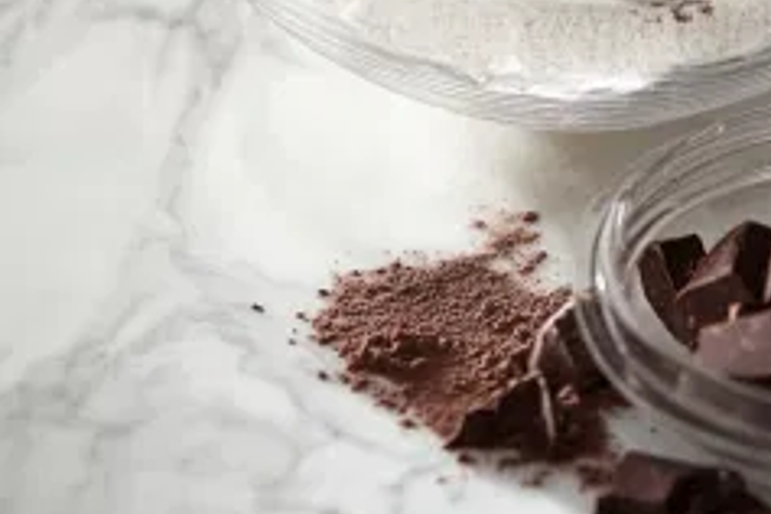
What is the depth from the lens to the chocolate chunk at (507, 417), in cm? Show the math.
Edge pixels: (448, 441), (554, 440)
Real size across the view ≈ 2.0 cm
Size in the image = √((554 - 448)² + (441 - 440)²) = 106 px
Focal length ≈ 3720 px
Depth = focal length × real size / size in the image = 3720 × 2.0 / 106 = 70.2 cm
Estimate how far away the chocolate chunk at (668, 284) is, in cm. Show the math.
Edge pixels: (693, 234), (679, 339)
Real size across the view ≈ 2.1 cm
Size in the image = √((693 - 679)² + (339 - 234)²) = 106 px
Depth = focal length × real size / size in the image = 3720 × 2.1 / 106 = 73.7 cm
